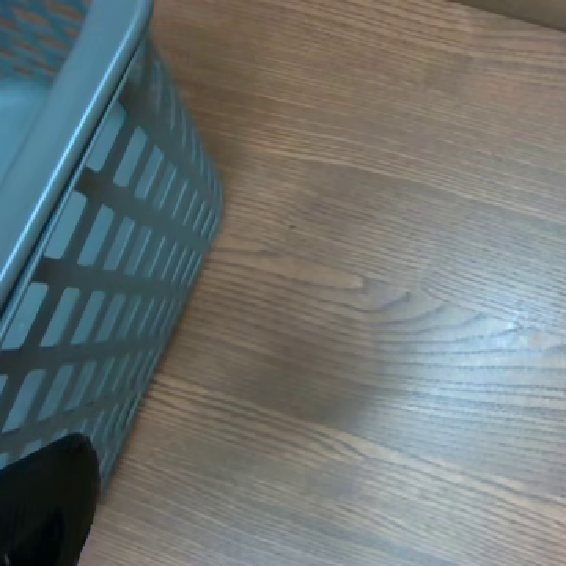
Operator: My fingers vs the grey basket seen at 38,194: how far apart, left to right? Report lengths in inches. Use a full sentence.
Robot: The lateral shift required before the jaws line up with the grey basket seen at 38,194 is 3.7in to the left.
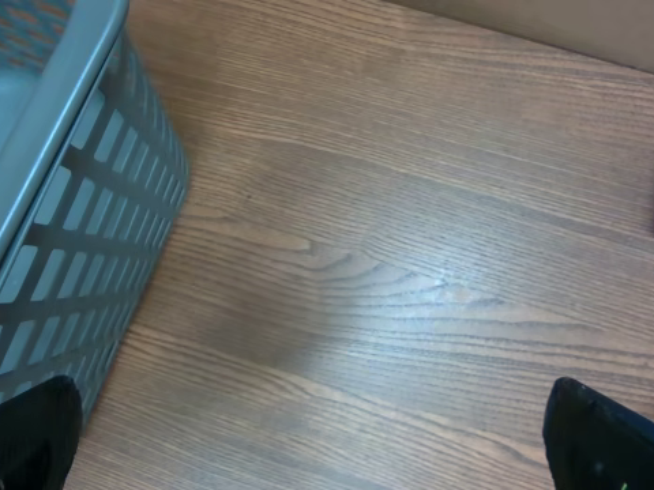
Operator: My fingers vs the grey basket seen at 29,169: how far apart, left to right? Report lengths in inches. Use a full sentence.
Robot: The lateral shift required before the jaws line up with the grey basket seen at 29,169 is 3.7in to the left.
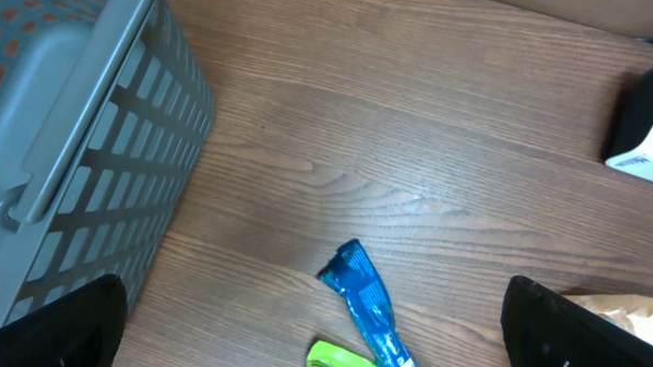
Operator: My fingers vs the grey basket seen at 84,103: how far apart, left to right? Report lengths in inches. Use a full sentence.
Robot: The lateral shift required before the jaws line up with the grey basket seen at 84,103 is 3.5in to the left.
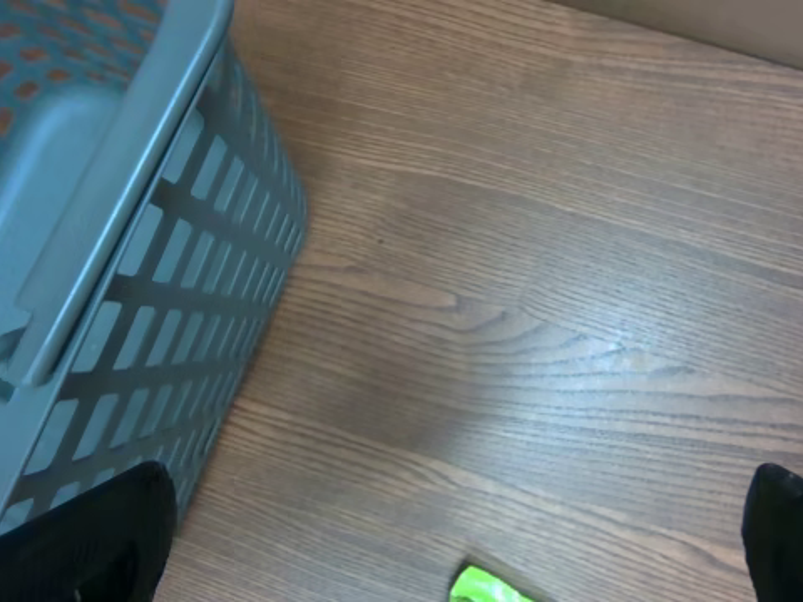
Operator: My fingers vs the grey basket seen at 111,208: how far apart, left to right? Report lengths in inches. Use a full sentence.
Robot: The lateral shift required before the jaws line up with the grey basket seen at 111,208 is 3.7in to the left.
